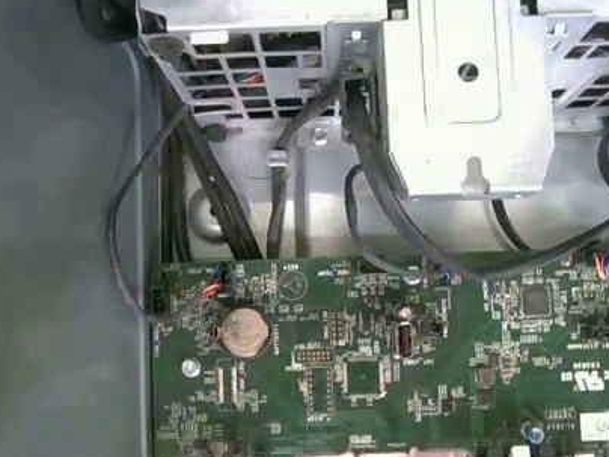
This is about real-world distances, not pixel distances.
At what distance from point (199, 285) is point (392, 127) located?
11.8 centimetres

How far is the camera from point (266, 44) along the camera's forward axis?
198 millimetres

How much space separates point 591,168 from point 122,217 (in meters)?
0.204

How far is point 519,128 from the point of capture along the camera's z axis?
0.175 m

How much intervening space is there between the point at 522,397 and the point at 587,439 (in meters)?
0.032

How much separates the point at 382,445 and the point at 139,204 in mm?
142

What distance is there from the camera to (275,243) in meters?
0.267

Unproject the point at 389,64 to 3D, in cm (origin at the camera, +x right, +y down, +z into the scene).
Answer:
(2.5, -4.8, 17.9)

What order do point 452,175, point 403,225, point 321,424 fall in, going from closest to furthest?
point 452,175 < point 403,225 < point 321,424

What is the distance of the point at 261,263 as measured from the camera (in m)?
0.255

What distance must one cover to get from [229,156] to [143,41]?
9.2 cm

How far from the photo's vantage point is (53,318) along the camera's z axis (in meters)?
0.167

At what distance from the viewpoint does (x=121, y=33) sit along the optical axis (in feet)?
0.741

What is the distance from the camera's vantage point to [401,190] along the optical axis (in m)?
0.179

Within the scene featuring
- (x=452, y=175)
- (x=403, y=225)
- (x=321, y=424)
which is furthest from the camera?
(x=321, y=424)

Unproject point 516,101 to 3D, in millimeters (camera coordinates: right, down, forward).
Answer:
(62, -37, 176)

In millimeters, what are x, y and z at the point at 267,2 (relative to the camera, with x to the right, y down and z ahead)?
(-11, -67, 185)

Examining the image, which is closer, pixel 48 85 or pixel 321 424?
pixel 48 85

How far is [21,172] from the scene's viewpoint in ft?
0.503

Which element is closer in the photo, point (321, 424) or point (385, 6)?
point (385, 6)

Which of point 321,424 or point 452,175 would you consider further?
point 321,424

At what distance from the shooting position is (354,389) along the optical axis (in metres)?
0.245

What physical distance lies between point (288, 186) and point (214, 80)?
65 millimetres
